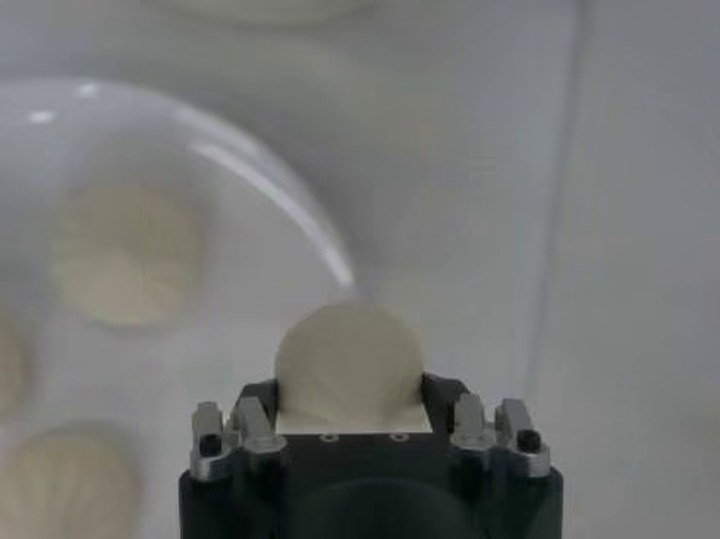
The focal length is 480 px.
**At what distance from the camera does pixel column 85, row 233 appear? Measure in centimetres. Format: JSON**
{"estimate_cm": 24.6}

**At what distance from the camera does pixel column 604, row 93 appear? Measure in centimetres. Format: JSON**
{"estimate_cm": 36.9}

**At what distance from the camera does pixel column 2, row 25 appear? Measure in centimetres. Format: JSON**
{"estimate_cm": 23.3}

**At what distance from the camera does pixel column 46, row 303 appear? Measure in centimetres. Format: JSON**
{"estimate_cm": 24.1}

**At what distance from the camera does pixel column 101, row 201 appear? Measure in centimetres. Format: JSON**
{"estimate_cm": 24.8}

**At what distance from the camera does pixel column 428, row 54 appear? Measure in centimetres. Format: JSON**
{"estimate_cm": 33.5}

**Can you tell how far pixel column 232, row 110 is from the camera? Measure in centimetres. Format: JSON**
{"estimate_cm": 26.8}

